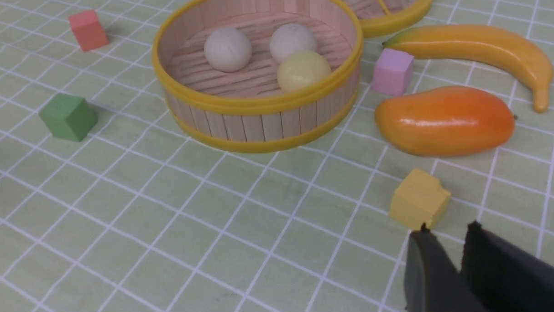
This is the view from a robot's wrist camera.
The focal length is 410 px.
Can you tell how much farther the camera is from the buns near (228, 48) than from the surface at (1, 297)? 4.4 inches
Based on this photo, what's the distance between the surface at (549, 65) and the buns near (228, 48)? 13.5 inches
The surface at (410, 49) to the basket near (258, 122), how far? 8.7 inches
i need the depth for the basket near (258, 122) 15.3 inches
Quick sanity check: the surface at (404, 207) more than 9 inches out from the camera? yep
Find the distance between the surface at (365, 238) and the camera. 13.7 inches
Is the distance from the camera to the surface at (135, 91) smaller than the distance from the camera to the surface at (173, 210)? nope
